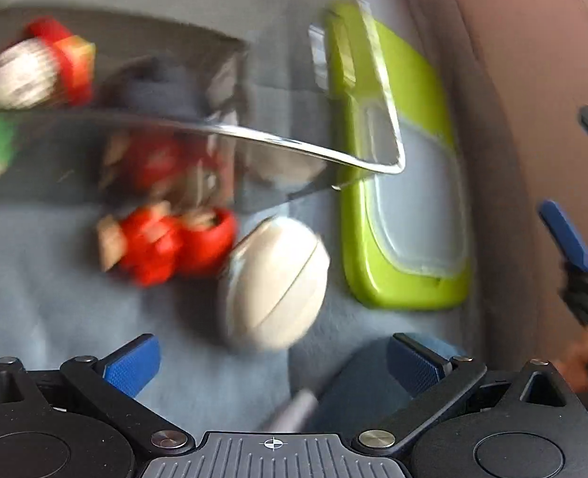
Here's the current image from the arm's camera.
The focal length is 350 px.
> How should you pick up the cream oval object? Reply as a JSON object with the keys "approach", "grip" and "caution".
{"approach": "come in from above with the jaws open on either side of it", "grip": "close gently across its narrower sides", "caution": "its rounded surface may slip, and the clear container and red items are close by"}
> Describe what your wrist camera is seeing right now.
My open gripper with blue pads faces a grey surface holding a cream oval object, some small red items, a clear container with colourful things in it, and a lime-green lid-like panel.
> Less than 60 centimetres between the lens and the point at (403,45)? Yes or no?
yes
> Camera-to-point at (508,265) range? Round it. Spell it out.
forty-four centimetres
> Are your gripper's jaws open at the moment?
Yes, they're open.
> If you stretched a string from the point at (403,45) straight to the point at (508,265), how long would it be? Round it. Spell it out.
thirty-four centimetres
